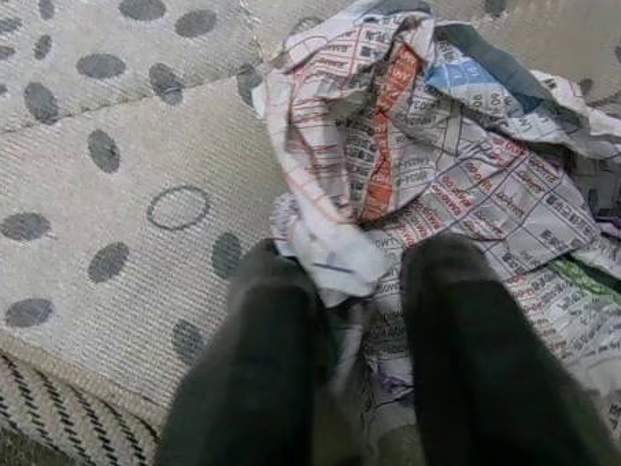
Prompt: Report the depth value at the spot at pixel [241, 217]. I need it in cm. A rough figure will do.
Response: 11 cm

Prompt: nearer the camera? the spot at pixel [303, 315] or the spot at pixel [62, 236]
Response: The spot at pixel [303, 315]

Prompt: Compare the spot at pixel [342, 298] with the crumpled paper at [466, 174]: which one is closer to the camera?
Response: The spot at pixel [342, 298]

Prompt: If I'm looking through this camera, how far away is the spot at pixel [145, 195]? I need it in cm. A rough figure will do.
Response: 11 cm

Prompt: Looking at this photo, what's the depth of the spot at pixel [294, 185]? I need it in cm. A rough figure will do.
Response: 9 cm

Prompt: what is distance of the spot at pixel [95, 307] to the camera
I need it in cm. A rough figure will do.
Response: 10 cm

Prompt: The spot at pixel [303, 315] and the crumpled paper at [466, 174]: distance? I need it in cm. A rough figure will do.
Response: 5 cm

